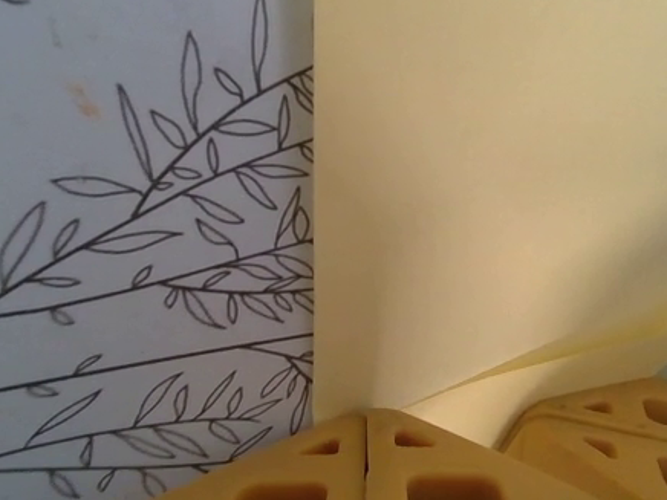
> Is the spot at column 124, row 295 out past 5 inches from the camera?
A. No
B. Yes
A.
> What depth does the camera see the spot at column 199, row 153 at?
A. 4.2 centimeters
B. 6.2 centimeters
B.
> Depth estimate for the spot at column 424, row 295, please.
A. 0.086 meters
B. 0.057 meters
A.
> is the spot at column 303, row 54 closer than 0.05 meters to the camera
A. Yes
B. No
B.
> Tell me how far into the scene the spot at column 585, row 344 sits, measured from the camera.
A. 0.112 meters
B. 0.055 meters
A.
